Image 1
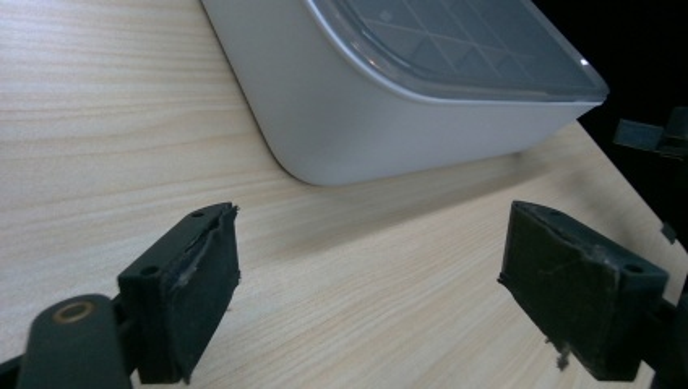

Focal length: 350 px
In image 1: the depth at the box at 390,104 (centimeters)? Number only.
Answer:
13.6
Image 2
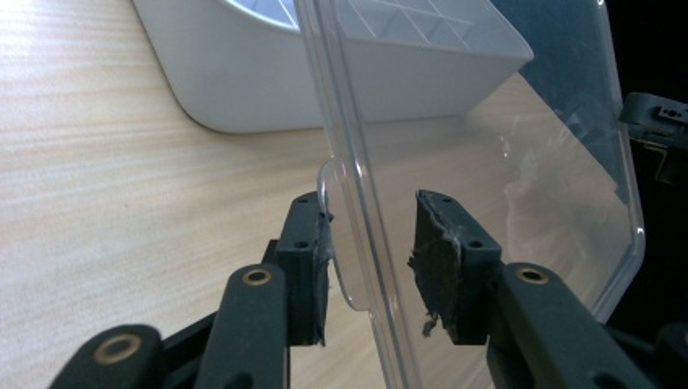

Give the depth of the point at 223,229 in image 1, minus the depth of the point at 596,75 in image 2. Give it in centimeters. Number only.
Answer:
-18.8
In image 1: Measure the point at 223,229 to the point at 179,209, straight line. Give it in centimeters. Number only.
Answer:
7.0
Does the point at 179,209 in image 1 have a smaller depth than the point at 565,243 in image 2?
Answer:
Yes.
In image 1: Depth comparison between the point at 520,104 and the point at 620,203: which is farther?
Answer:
point at 620,203
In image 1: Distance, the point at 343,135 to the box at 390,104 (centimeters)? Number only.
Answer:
2.6
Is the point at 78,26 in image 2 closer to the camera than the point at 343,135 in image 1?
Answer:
No.
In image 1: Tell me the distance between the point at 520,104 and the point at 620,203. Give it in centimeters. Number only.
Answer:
37.4
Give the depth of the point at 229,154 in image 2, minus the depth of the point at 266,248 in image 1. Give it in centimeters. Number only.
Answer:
3.7
